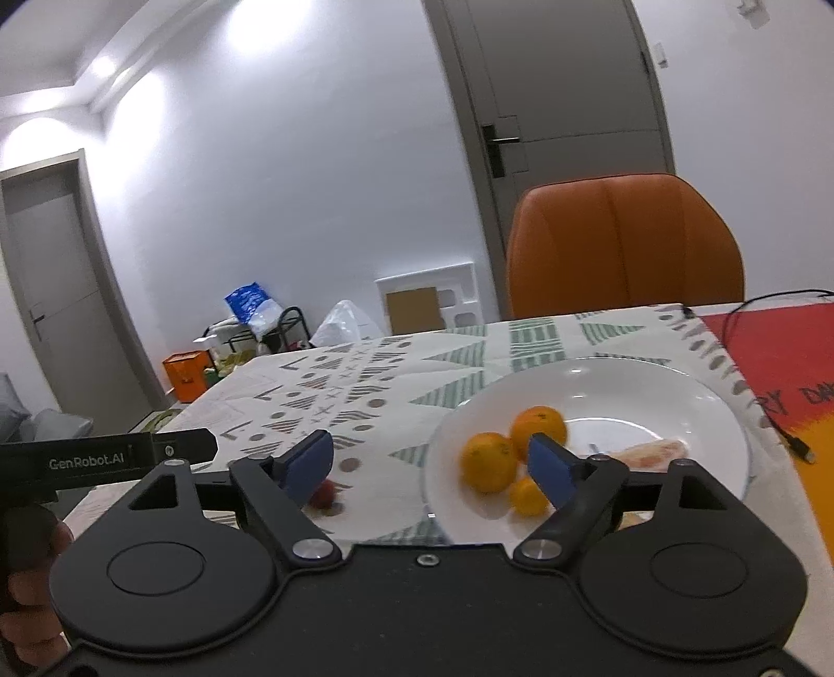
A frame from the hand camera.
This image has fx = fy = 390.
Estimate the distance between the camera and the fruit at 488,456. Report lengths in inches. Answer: 9.2 inches
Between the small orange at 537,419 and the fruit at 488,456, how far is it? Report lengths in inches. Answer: 1.7 inches
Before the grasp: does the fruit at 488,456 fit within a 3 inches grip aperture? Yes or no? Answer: yes
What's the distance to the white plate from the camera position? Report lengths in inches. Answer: 10.9 inches
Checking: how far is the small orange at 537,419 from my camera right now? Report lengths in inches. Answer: 9.9 inches
